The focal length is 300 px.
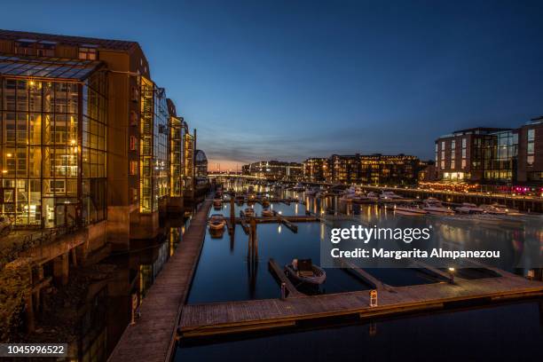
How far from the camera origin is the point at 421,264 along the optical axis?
88.0 ft

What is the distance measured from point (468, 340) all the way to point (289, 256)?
1814 cm

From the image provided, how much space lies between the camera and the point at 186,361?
569 inches

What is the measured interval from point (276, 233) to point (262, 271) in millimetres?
16441

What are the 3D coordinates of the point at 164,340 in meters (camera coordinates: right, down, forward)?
(-4.76, 7.10, 13.36)

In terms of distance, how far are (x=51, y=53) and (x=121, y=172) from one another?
16322 millimetres

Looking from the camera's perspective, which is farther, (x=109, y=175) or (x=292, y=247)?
(x=292, y=247)

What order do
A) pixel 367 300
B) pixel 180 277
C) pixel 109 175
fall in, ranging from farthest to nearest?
pixel 109 175 > pixel 180 277 > pixel 367 300

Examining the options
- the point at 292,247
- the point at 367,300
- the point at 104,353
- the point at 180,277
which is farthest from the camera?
the point at 292,247

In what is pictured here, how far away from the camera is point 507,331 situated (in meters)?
17.9

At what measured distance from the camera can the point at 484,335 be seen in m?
17.4

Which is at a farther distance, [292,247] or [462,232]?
[462,232]

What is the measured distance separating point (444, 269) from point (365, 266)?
6.83 metres

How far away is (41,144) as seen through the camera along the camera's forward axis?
23.2 m

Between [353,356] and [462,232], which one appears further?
[462,232]

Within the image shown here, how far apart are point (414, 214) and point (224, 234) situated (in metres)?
42.4

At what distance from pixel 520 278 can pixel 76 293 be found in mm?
31854

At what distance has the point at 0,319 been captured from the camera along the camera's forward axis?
33.2ft

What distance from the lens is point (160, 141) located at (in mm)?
42875

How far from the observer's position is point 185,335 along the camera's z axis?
14828 millimetres

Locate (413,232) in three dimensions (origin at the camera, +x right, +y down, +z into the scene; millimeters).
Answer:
(22224, 8012, 47094)

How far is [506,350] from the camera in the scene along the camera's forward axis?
54.0 feet

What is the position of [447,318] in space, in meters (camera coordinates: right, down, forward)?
(10.87, 8.46, 18.50)
